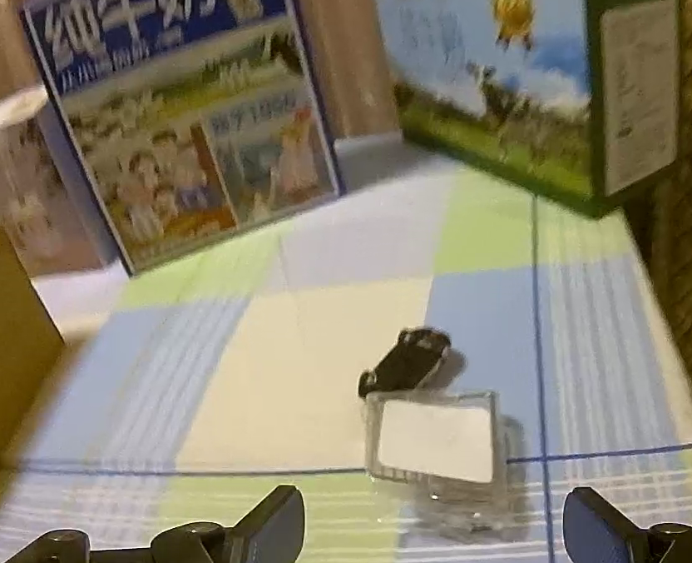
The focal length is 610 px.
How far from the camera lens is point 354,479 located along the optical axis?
321 millimetres

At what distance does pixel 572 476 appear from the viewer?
284 mm

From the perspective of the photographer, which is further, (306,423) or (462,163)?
(462,163)

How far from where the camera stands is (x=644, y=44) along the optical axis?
40.1cm

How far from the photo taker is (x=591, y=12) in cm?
36.7

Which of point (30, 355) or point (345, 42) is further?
point (345, 42)

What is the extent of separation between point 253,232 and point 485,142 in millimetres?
224

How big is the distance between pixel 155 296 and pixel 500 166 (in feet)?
1.052

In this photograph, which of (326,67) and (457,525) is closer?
(457,525)

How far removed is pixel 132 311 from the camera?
0.520 meters

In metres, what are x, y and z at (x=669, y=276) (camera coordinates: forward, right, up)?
(0.625, 0.356, 0.012)

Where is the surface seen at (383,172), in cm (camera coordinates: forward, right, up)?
(60.8, 3.6, 10.7)

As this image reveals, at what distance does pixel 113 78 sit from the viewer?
0.473m

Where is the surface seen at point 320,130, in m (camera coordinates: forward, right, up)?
(0.546, -0.025, 0.134)

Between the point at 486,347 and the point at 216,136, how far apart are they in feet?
0.982

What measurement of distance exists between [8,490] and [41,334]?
139 millimetres

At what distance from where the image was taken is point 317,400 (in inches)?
14.86

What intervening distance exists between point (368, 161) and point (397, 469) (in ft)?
1.387

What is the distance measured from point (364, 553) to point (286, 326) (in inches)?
7.78

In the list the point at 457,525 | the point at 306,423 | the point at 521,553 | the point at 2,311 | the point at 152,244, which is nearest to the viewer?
the point at 521,553

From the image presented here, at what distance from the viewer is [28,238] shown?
0.593 meters

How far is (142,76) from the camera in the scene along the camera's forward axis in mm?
479

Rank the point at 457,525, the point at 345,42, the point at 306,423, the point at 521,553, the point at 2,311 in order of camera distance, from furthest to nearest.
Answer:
the point at 345,42
the point at 2,311
the point at 306,423
the point at 457,525
the point at 521,553
